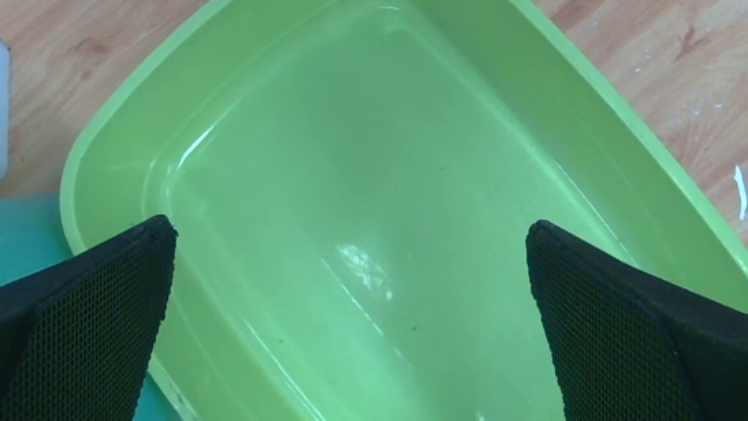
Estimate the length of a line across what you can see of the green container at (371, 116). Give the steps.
Real size ~ 28.3 cm
Opposite edges: (170, 398), (607, 83)
Size in pixels = sqrt((607 - 170)**2 + (398 - 83)**2) = 539 px
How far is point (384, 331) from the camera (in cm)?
38.4
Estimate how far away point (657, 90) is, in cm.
37.7
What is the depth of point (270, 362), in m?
0.39
